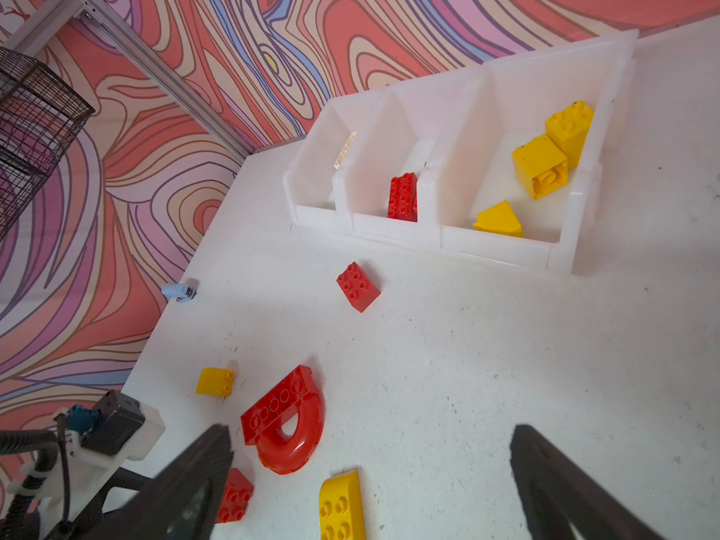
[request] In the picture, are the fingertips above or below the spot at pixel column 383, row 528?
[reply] above
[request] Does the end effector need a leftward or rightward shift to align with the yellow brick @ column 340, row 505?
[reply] left
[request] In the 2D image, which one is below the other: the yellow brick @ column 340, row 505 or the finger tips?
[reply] the yellow brick @ column 340, row 505
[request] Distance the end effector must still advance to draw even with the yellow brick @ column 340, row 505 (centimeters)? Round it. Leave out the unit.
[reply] 8
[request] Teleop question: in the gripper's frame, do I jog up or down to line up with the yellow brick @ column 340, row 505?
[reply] down
